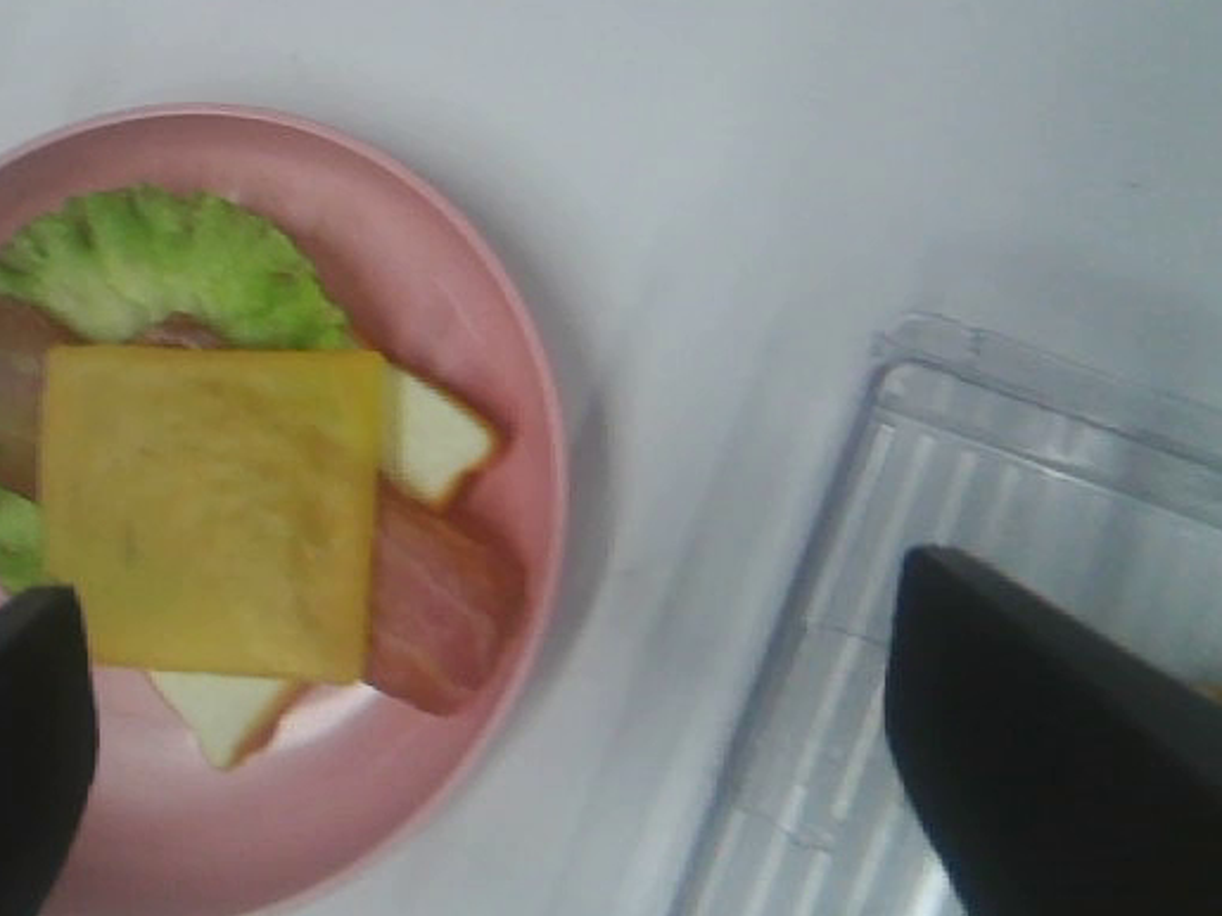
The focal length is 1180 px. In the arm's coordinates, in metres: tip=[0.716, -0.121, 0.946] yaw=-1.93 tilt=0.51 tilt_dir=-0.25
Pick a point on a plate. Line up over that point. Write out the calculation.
Plate: at (186, 843)
Going straight down, the gripper lands at: (493, 572)
Error right in the picture ≈ -0.078 m
Error up in the picture ≈ -0.069 m
Picture right, in the arm's axes = (cos(yaw), sin(yaw)) = (cos(-1.93), sin(-1.93)) = (-0.352, -0.936)
Picture up, in the arm's axes = (-sin(yaw), cos(yaw)) = (0.936, -0.352)
Move = error right × picture right + error up × picture up = -0.078 × (-0.352, -0.936) + (-0.069) × (0.936, -0.352) = (-0.037, 0.097) m
Target = tip + move = (0.716, -0.121) + (-0.037, 0.097) = (0.679, -0.024) m
Length of the move = √((-0.037)² + 0.097²) = 0.104 m
Lined up before moving (within 0.02 m)? 0.104 ≥ 0.02, so no
